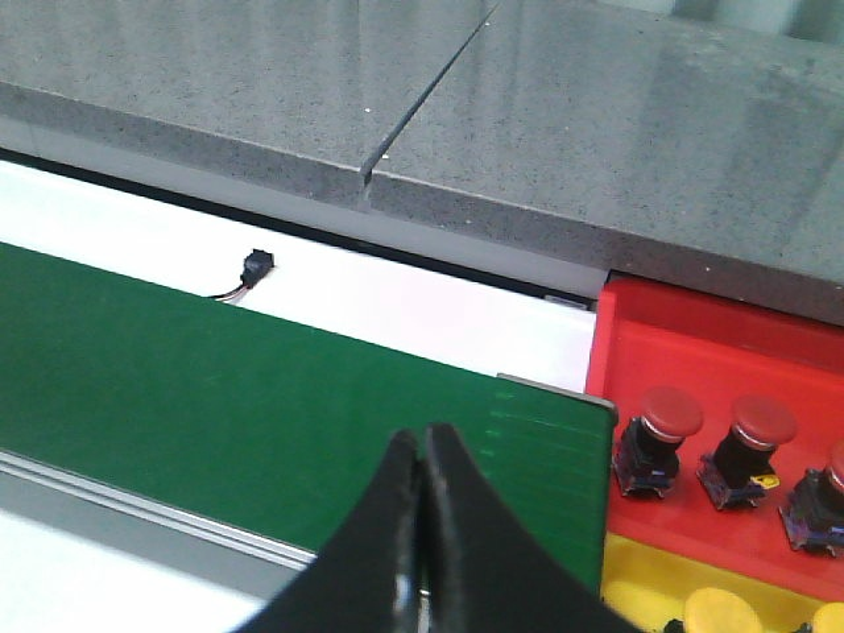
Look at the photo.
**Would a ruler show the red button at (762, 418) as wider than 5 cm? Answer yes or no.**
No.

**The red button at (762, 418) to the red tray at (714, 348), how far?**
About 17 cm.

**For my depth test, please say which of the red tray and the red button at (762, 418) is the farther object.**
The red tray.

